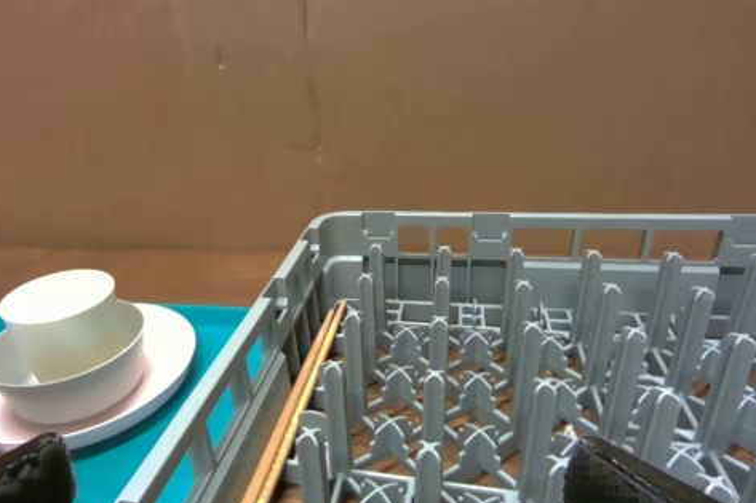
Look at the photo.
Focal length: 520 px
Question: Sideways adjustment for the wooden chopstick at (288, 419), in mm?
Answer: For the wooden chopstick at (288, 419): 20 millimeters left.

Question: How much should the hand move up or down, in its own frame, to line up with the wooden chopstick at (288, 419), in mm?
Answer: Shift 156 millimeters down.

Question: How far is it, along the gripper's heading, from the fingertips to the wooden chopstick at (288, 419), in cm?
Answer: 19.5 centimeters along the approach axis.

